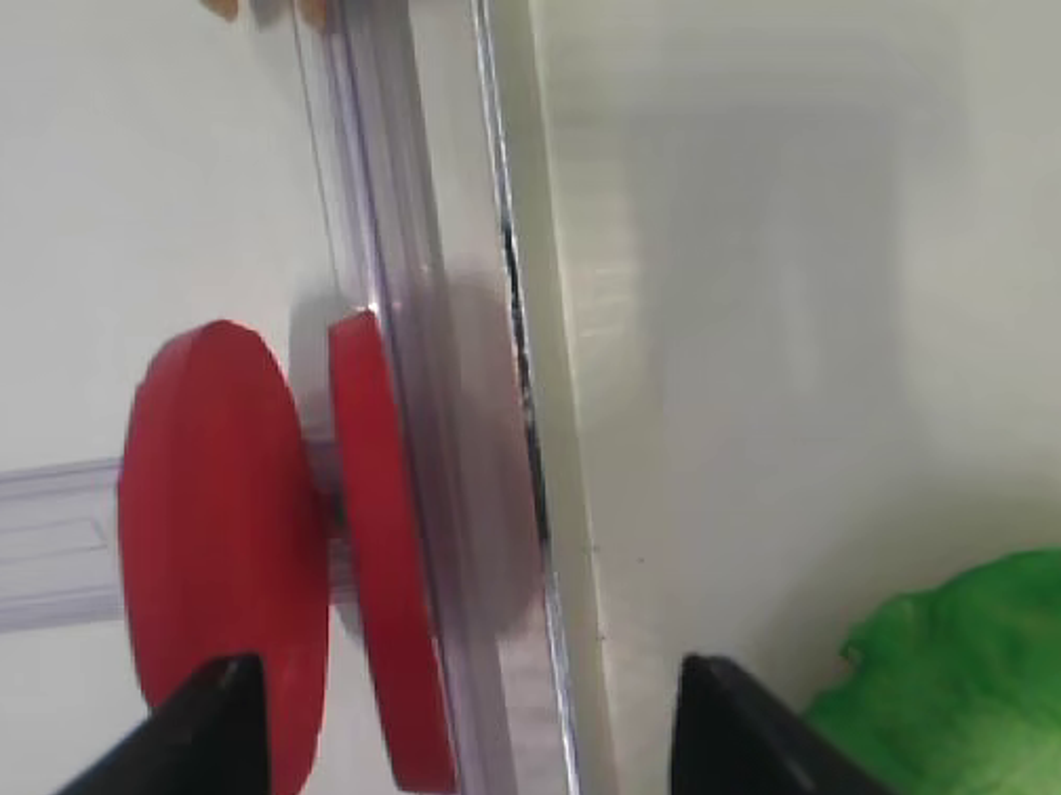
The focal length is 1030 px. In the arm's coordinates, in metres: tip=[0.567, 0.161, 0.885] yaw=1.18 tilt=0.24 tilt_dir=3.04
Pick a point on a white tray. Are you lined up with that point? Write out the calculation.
White tray: at (733, 318)
Where the gripper would land: (495, 524)
Error right in the picture ≈ 0.047 m
Error up in the picture ≈ 0.043 m
Picture right, in the arm's axes = (cos(yaw), sin(yaw)) = (cos(1.18), sin(1.18)) = (0.381, 0.925)
Picture up, in the arm's axes = (-sin(yaw), cos(yaw)) = (-0.925, 0.381)
Move = error right * picture right + error up * picture up = 0.047 * (0.381, 0.925) + 0.043 * (-0.925, 0.381) = (-0.022, 0.060) m
New position = tip + move = (0.567, 0.161) + (-0.022, 0.060) = (0.545, 0.221) m
Length of the move = sqrt((-0.022)^2 + 0.060^2) = 0.064 m
Lined up (within 0.02 m)? 0.064 >= 0.02, so no
